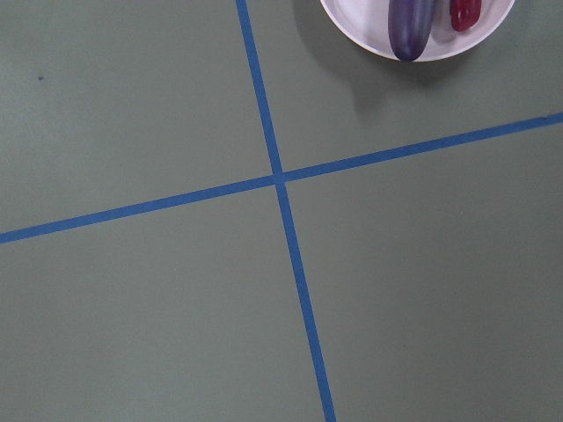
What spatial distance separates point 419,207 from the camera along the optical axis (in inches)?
16.04

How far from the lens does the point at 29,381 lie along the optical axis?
0.41 metres

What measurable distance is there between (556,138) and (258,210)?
307mm

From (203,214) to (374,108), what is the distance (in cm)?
20.3

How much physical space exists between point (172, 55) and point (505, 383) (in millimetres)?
469

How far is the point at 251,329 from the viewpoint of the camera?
0.41 metres

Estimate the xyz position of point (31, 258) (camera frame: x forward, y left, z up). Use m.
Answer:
(0.417, 0.256, -0.047)

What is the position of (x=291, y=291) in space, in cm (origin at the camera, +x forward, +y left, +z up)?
(40.8, -1.0, -7.9)

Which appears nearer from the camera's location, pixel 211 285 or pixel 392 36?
pixel 392 36

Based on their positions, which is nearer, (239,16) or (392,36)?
(392,36)

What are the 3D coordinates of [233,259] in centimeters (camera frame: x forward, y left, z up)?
(41.1, 4.8, -4.7)

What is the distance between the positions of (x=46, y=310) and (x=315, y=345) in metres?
0.28

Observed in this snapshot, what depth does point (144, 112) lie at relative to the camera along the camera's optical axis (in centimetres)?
42.0

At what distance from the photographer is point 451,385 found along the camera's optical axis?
1.311ft

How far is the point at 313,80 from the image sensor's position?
41.6 centimetres

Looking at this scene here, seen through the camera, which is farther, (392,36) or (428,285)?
(428,285)

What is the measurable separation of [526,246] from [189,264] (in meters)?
0.34

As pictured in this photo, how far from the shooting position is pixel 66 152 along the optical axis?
1.380ft

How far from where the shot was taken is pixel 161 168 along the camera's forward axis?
0.42 metres

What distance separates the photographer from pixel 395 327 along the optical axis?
403 millimetres

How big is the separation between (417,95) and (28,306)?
0.45 metres
